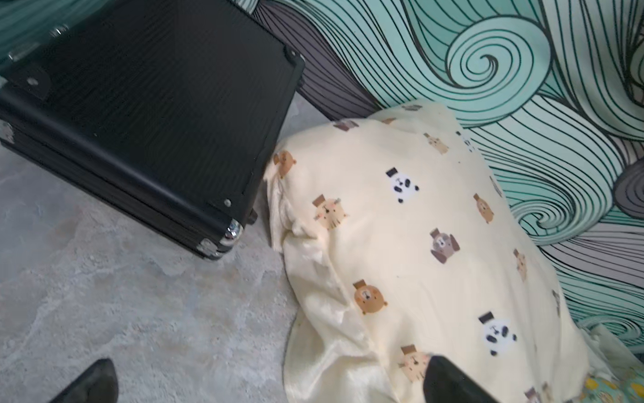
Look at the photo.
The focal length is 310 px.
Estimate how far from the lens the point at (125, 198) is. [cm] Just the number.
21.8
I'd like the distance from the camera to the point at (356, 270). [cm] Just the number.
29.1
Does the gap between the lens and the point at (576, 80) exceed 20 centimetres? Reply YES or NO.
YES
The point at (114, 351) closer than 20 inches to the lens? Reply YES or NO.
YES
